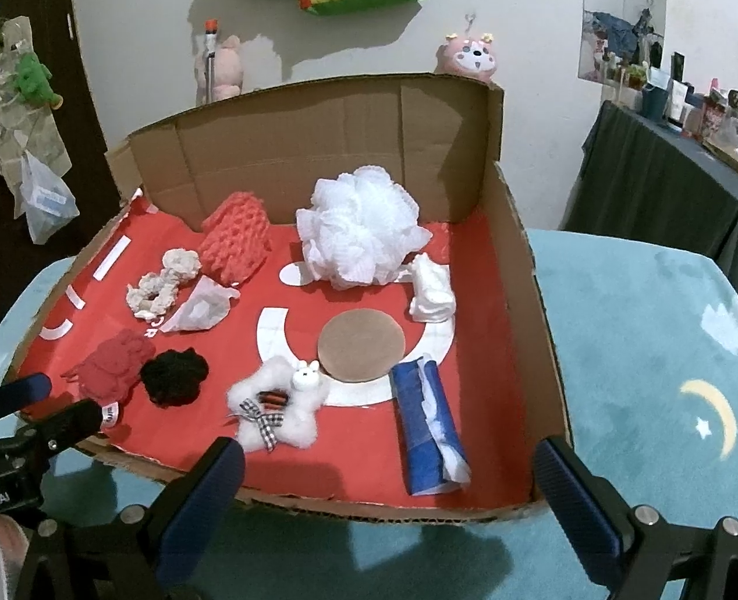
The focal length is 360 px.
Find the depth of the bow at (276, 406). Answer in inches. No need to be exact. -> 7 inches
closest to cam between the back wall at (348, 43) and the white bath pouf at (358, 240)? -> The white bath pouf
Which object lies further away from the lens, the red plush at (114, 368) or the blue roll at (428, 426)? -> The red plush
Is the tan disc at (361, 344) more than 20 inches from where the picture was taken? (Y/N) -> N
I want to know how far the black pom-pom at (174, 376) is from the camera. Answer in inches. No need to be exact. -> 7 inches
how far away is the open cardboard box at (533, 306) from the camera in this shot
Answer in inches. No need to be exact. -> 6 inches
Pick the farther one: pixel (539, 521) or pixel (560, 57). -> Pixel (560, 57)
